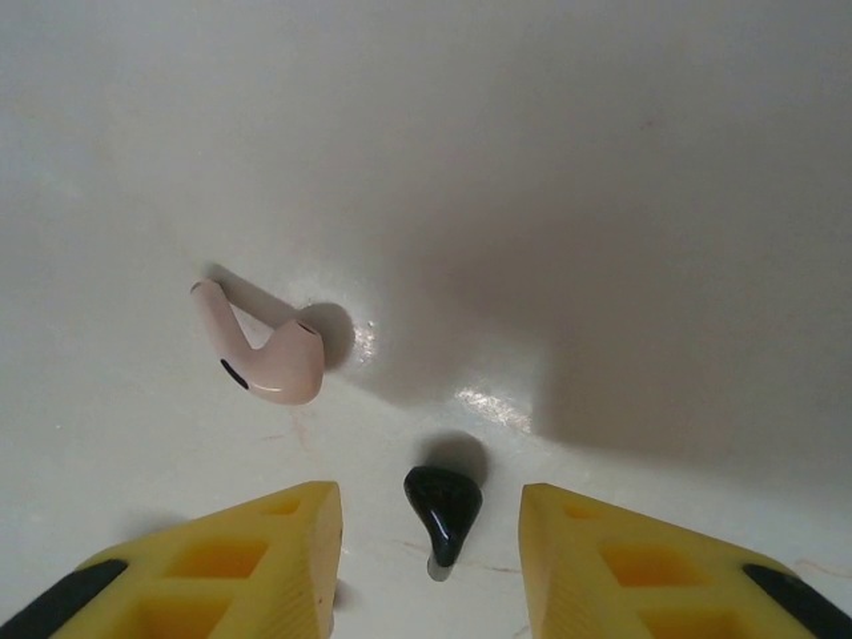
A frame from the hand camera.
**Question:** Would moving the black earbud at column 442, row 513 leftward in the camera view bring it horizontally closer to the pale pink earbud at column 266, row 353?
**Answer:** yes

**Question:** Which side of the black earbud at column 442, row 513 needs a block so the pale pink earbud at column 266, row 353 can't slide sideways into it, right or left, from the camera's view?
**Answer:** left

